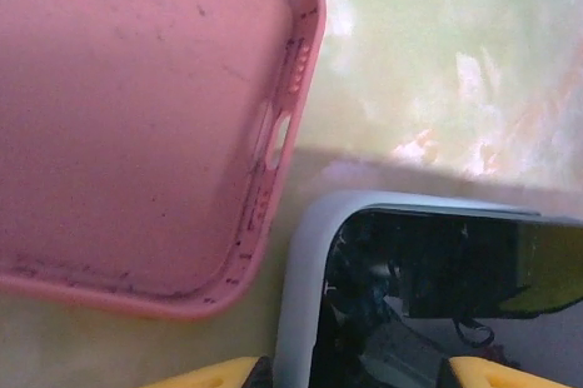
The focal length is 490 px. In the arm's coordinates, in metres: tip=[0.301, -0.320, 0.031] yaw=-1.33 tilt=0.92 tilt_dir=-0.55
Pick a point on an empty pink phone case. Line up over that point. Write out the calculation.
Empty pink phone case: pixel (100, 84)
Spot straight below the gripper: (342, 346)
Error right in the picture ≈ -0.045 m
Error up in the picture ≈ 0.046 m
Picture right, in the arm's axes = (cos(yaw), sin(yaw)) = (cos(-1.33), sin(-1.33)) = (0.238, -0.971)
Picture up, in the arm's axes = (-sin(yaw), cos(yaw)) = (0.971, 0.238)
Move = error right × picture right + error up × picture up = -0.045 × (0.238, -0.971) + 0.046 × (0.971, 0.238) = (0.034, 0.055) m
New position = tip + move = (0.301, -0.320) + (0.034, 0.055) = (0.335, -0.265) m
Distance to move = √(0.034² + 0.055²) = 0.065 m
Lined up to begin with (within 0.02 m)? 0.065 ≥ 0.02, so no
